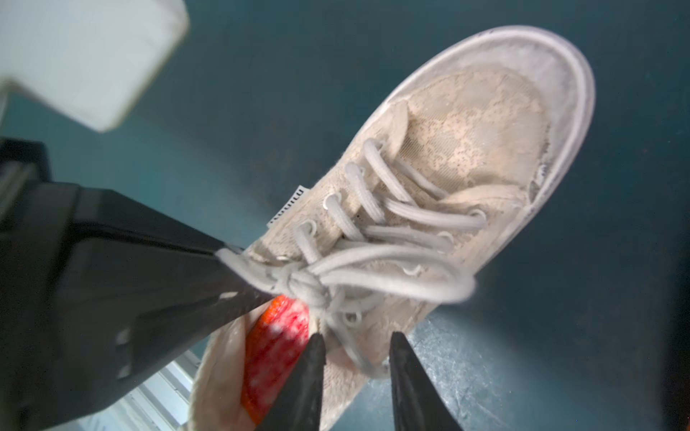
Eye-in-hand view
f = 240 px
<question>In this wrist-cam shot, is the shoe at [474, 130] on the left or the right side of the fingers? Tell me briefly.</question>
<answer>Should be right.</answer>
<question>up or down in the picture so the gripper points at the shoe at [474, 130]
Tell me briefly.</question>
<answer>Up, toward the shoe at [474, 130].</answer>
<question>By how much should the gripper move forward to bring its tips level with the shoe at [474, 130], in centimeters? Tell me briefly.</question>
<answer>Around 6.2 centimeters to go.</answer>
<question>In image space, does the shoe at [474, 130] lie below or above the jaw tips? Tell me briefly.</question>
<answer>In the camera image, the shoe at [474, 130] is above the jaw tips.</answer>
